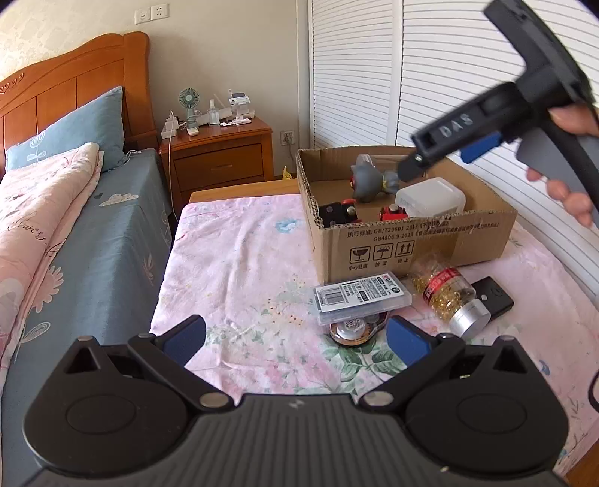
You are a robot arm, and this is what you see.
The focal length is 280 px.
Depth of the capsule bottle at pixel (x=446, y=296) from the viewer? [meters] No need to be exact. It's 0.22 meters away.
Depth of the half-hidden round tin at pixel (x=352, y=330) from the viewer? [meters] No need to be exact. It's 0.23 meters away.
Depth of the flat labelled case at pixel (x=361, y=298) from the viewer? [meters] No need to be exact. It's 0.24 meters away.
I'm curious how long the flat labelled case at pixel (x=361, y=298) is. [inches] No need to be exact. Around 3 inches long.
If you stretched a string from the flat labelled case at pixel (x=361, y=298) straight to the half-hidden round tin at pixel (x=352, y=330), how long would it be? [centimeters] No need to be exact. Straight line: 3 centimeters.
